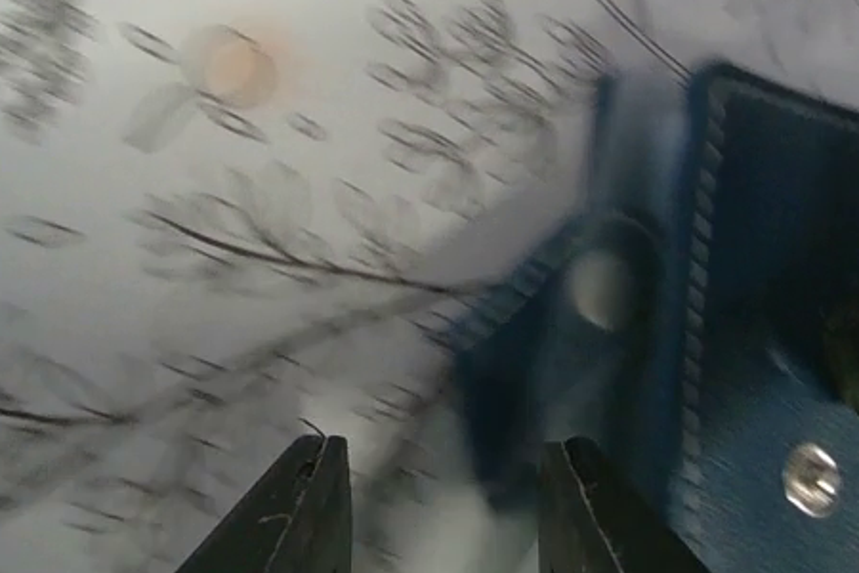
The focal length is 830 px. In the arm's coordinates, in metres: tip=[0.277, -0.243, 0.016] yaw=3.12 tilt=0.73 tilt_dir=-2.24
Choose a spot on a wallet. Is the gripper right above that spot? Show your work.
Wallet: at (804, 283)
Where the gripper would land: (410, 467)
Gap right in the picture ≈ 0.068 m
Gap up in the picture ≈ 0.022 m
Picture right, in the arm's axes = (cos(yaw), sin(yaw)) = (cos(3.12), sin(3.12)) = (-1.000, 0.022)
Picture up, in the arm's axes = (-sin(yaw), cos(yaw)) = (-0.022, -1.000)
Move = gap right × picture right + gap up × picture up = 0.068 × (-1.000, 0.022) + 0.022 × (-0.022, -1.000) = (-0.068, -0.021) m
Target = tip + move = (0.277, -0.243) + (-0.068, -0.021) = (0.209, -0.264) m
Distance to move = √((-0.068)² + (-0.021)²) = 0.071 m
Lined up (within 0.02 m)? 0.071 ≥ 0.02, so no
